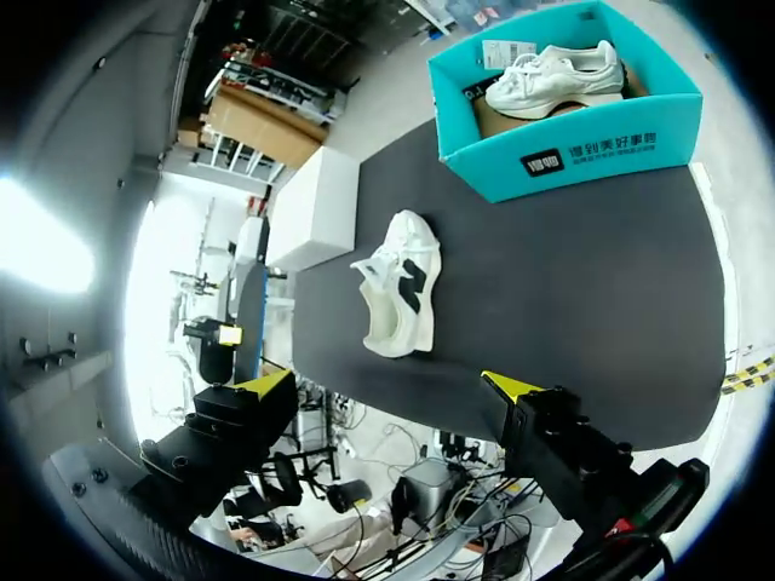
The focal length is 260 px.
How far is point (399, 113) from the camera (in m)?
1.969
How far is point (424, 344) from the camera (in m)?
0.464
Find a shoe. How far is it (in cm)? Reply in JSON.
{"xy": [402, 271], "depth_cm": 45.4}
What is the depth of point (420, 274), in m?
0.465
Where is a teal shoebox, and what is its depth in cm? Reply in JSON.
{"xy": [512, 151], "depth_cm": 26.7}
